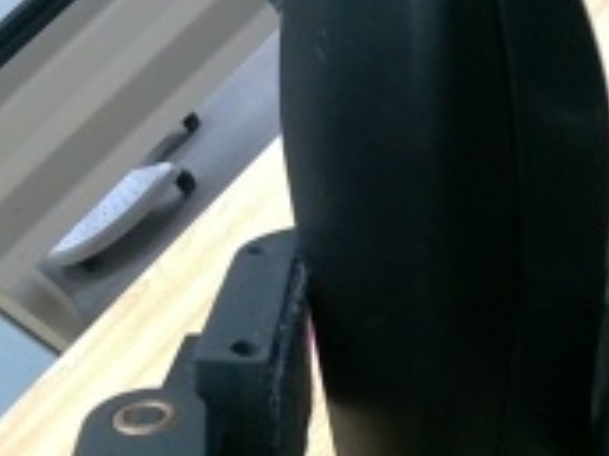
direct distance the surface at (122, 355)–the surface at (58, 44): 1.04 m
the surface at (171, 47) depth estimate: 1.54 m
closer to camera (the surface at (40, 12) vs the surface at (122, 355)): the surface at (122, 355)
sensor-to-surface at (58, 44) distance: 1.42 m
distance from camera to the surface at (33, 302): 1.59 m
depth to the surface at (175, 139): 2.26 m
